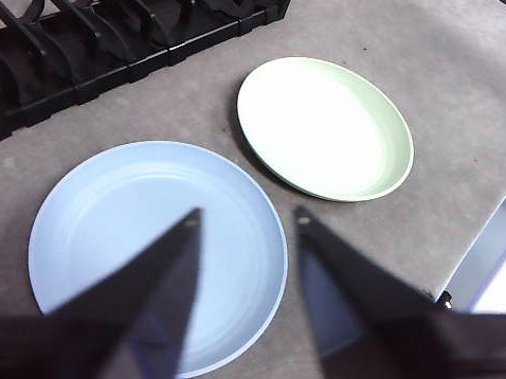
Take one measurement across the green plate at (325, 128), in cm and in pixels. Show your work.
Real span ≈ 20.1 cm
Edges: (245, 78), (403, 183)
Apparent span = √((403 - 245)² + (183 - 78)²) = 190 px
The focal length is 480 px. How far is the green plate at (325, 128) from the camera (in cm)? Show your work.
Depth = focal length · real span / apparent span = 480 · 20.1 / 190 = 50.8 cm
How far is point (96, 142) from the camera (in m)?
0.455
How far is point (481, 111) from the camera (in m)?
0.643
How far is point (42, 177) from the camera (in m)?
0.417
